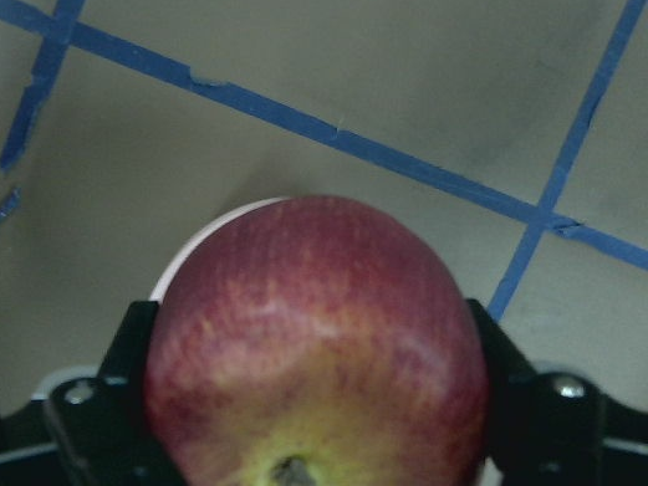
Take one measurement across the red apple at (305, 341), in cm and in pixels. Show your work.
Real size ≈ 6.7 cm
Opposite edges: (151, 341), (478, 341)
Size in pixels = 478 - 151 = 327 px
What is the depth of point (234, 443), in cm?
10.6
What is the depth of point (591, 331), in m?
0.315
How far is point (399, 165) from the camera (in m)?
0.277
